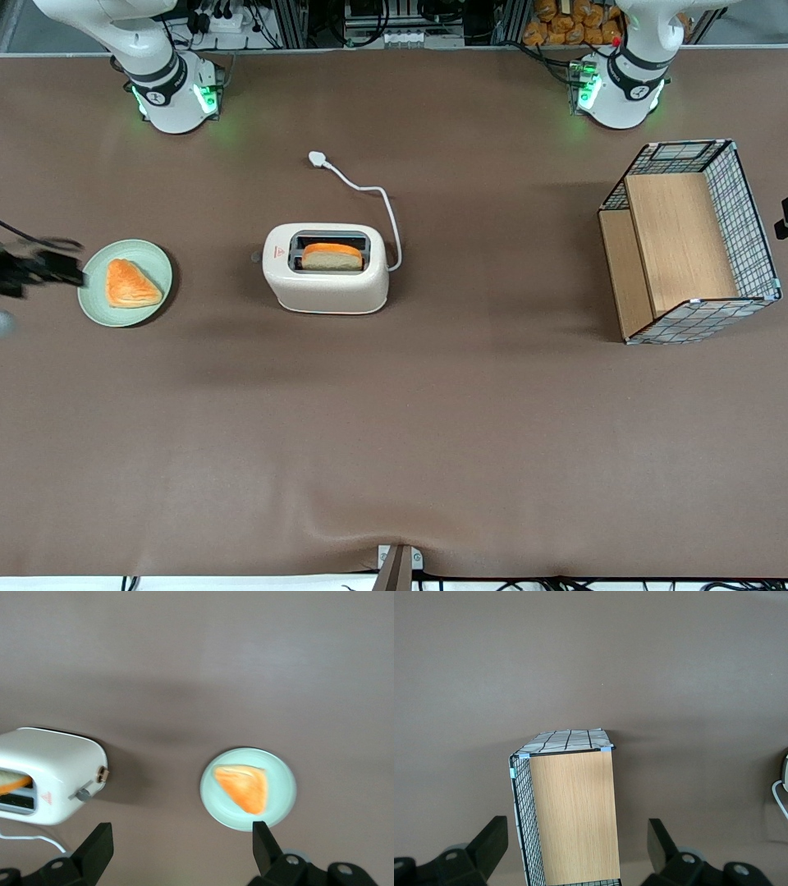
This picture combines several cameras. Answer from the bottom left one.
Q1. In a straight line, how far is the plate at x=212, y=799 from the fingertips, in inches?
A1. 15.8 inches.

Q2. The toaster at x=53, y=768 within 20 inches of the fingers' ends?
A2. Yes.

